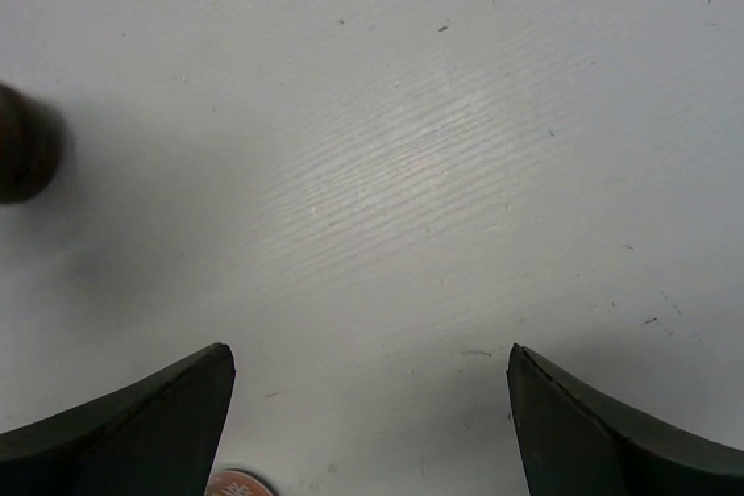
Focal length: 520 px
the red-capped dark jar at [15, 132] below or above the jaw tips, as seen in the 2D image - above
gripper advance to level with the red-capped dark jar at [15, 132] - 15 centimetres
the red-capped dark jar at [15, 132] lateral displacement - left 19 centimetres
